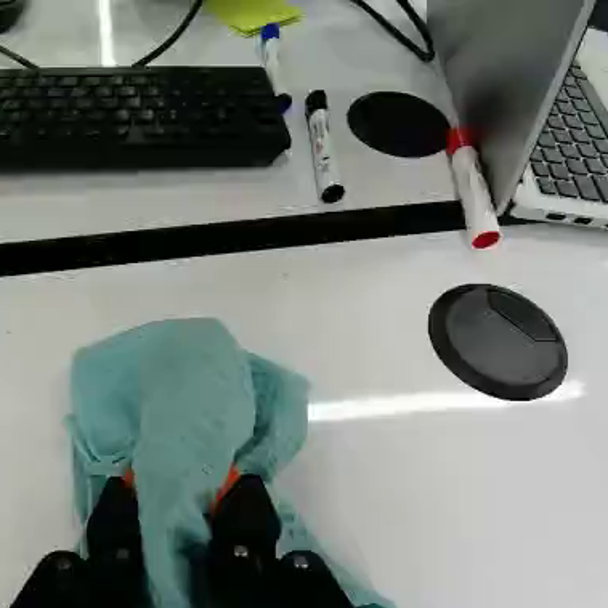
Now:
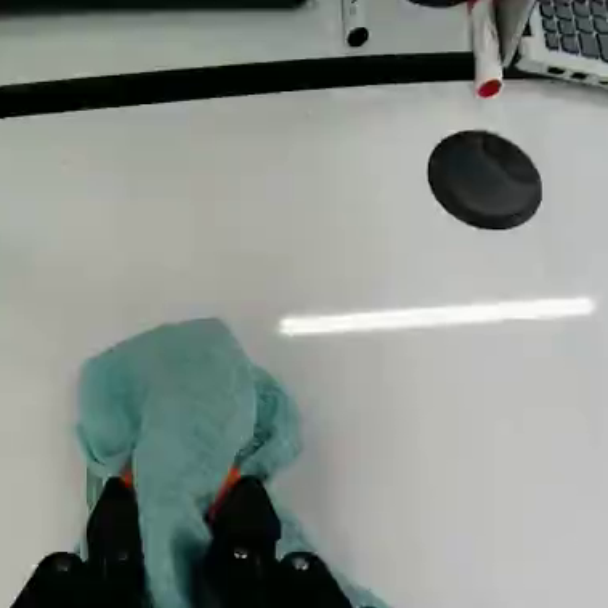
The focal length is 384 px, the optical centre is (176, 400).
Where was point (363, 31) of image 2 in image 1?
[338, 188]
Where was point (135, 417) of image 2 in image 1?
moved
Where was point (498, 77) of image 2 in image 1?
[495, 228]
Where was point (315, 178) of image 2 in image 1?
[302, 344]
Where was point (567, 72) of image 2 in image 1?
[568, 218]
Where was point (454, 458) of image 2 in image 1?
out of view
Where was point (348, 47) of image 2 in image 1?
[323, 203]
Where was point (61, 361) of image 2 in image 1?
out of view
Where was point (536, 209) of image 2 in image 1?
[566, 371]
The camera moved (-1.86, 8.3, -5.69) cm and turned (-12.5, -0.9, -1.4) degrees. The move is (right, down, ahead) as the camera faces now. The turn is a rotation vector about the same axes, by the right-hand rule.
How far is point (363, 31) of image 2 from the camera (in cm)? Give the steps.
Same point in image 1: (338, 188)
Lens distortion: too large to triangulate
Depth ≈ 29.9 cm
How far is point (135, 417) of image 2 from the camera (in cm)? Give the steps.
Same point in image 1: it moved, so can't triangulate
Depth ≈ 14.9 cm
